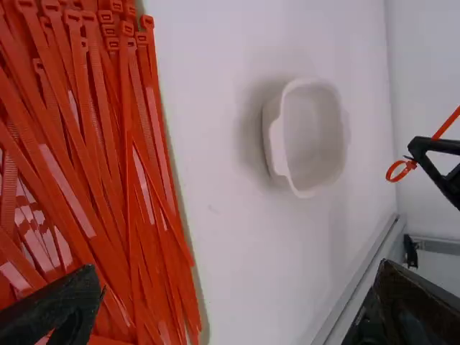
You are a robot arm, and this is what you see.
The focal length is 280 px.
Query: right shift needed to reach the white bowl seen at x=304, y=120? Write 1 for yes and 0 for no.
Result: 1
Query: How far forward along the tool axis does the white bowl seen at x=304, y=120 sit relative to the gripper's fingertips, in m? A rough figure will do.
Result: Roughly 0.35 meters.
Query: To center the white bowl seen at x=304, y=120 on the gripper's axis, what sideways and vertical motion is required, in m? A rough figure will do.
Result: 0.10 meters right / 0.04 meters down.
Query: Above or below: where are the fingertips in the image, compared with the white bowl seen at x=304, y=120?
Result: Below.
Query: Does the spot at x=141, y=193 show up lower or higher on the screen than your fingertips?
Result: Higher.
